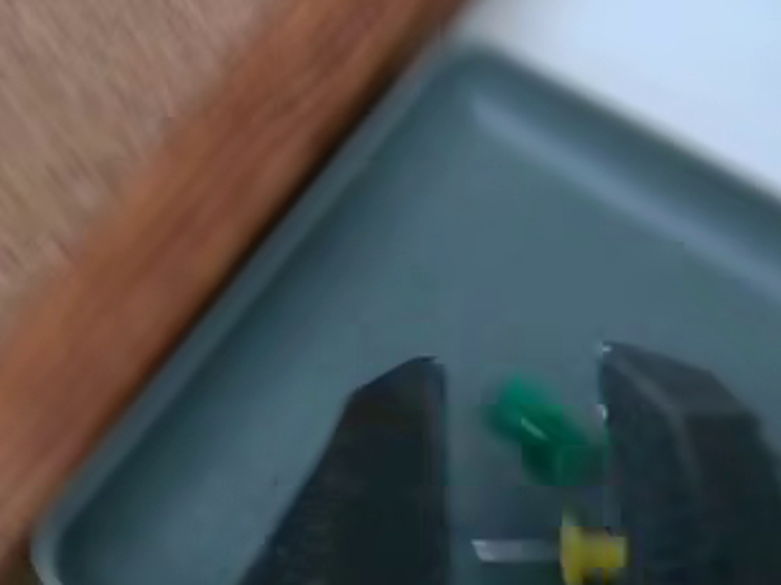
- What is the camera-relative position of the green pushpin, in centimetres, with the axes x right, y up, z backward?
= (1.6, -2.0, -12.4)
